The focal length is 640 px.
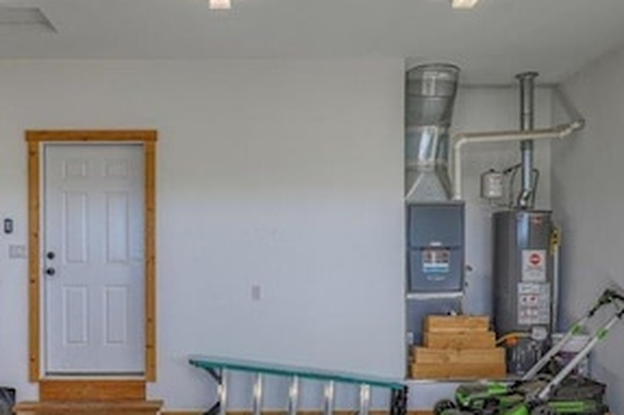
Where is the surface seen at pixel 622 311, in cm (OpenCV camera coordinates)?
(255, 88, 537)

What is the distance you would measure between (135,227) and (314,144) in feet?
5.82

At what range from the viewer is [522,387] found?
5.33 metres

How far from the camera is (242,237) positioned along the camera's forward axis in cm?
575

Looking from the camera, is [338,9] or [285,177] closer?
[338,9]

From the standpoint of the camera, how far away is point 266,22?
508cm

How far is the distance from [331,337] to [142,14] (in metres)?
3.05

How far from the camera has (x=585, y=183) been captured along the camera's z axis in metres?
6.12

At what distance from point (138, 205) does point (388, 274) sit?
7.70 feet

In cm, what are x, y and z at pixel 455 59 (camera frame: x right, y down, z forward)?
(126, -128, 605)

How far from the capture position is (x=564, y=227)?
6.45m

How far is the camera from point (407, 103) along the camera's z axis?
6126 mm

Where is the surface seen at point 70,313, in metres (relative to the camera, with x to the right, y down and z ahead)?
(-2.18, 0.97, 5.63)

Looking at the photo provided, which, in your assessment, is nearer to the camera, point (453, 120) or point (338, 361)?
point (338, 361)

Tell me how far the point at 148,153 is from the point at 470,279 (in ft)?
11.1

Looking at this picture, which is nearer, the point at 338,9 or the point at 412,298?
the point at 338,9

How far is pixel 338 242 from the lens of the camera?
580 centimetres

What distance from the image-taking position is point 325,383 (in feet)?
18.0

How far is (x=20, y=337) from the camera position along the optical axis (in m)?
5.48

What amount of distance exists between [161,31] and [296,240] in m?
2.04

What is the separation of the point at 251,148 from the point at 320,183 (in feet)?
2.28
